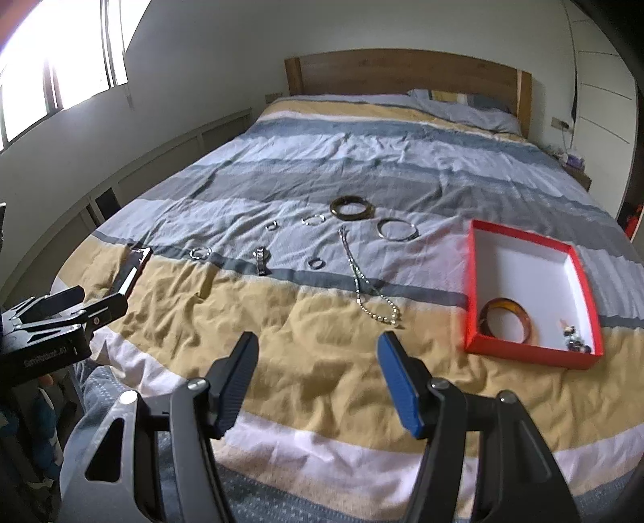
- pixel (151, 141) camera distance: 110.8cm
- larger camera distance the striped bed at pixel (306, 362) or the watch at pixel (261, 262): the watch
- pixel (450, 267)-the headboard at pixel (407, 71) closer to camera: pixel (450, 267)
